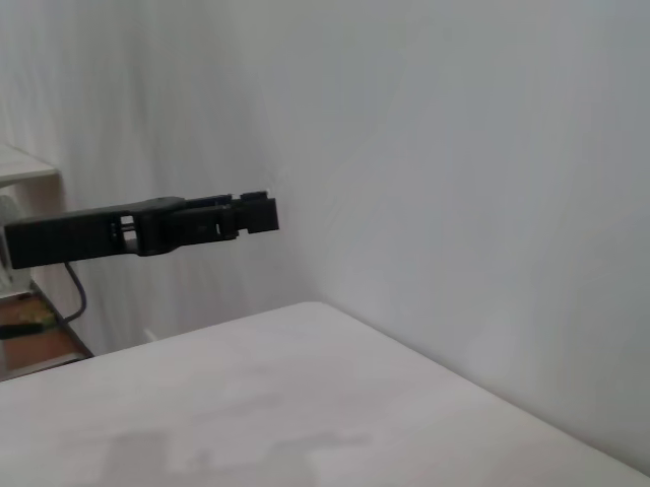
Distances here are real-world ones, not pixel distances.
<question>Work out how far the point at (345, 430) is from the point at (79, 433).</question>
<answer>0.252 m</answer>
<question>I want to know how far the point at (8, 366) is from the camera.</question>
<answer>2.370 m</answer>
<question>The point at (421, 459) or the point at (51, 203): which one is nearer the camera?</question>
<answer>The point at (421, 459)</answer>
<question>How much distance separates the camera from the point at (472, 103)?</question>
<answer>0.572 m</answer>
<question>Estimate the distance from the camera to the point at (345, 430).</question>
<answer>0.570 m</answer>
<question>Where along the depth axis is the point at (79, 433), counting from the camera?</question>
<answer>0.587 m</answer>
